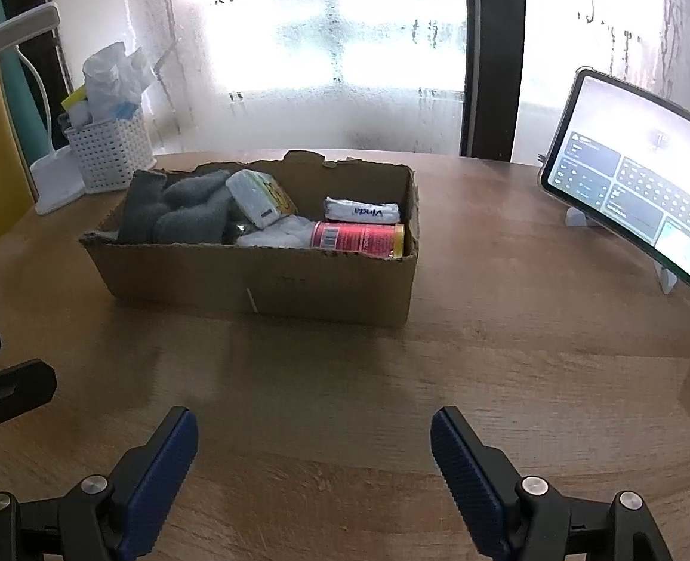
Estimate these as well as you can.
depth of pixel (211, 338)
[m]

About 0.249 metres.

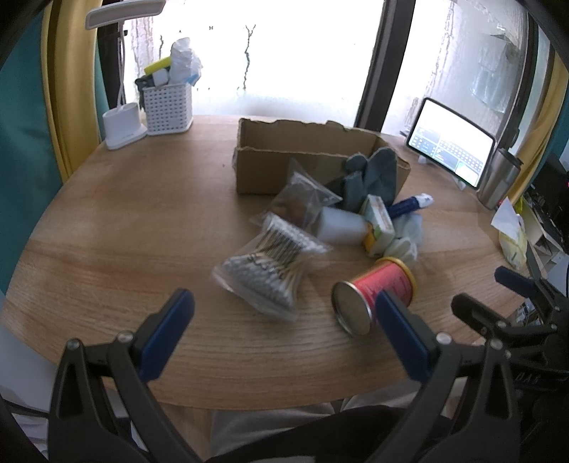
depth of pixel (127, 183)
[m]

About 0.275 metres.

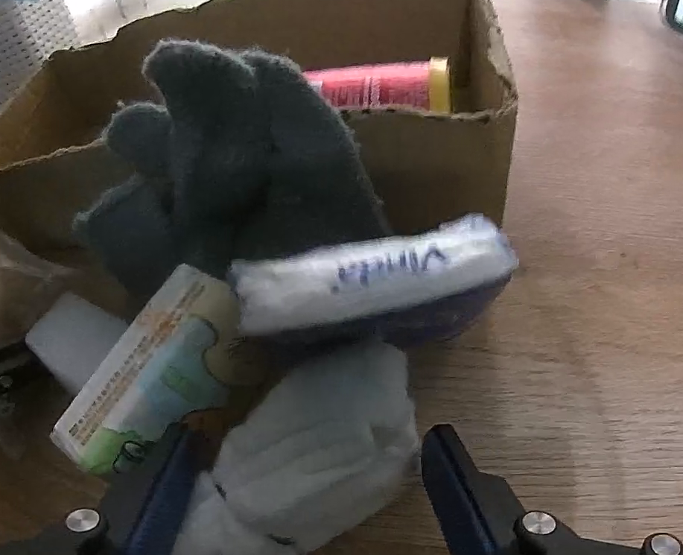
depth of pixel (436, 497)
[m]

About 0.099 metres.

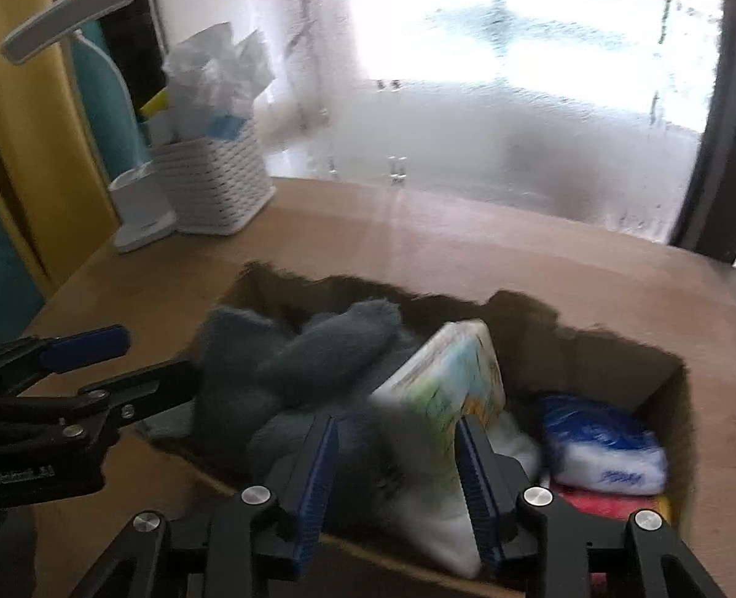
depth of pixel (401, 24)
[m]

About 0.322 metres.

